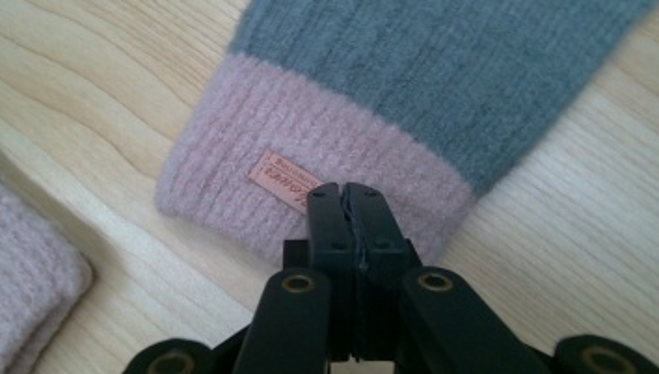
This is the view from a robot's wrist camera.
* **measured distance the small pink label located at [285, 181] to the grey glove located at [432, 67]:** 2.3 inches
* **the grey glove located at [432, 67] camera depth:** 4.9 inches
* **the surface at [511, 64] to the surface at [268, 291] straight line:** 3.9 inches
* **real distance the surface at [201, 242] to the surface at [58, 80]:** 3.1 inches
